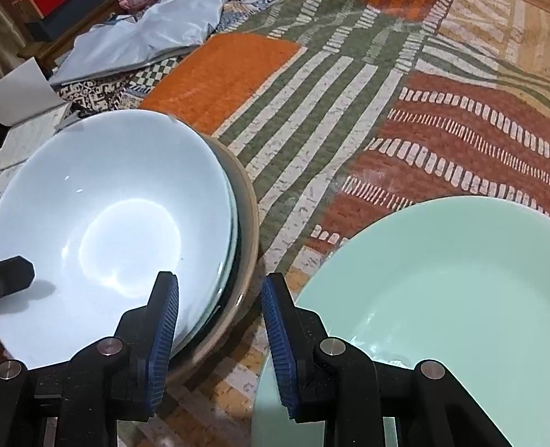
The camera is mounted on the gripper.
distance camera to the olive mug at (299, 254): No olive mug visible.
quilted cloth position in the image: (445, 59)
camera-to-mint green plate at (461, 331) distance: 13.5 cm.
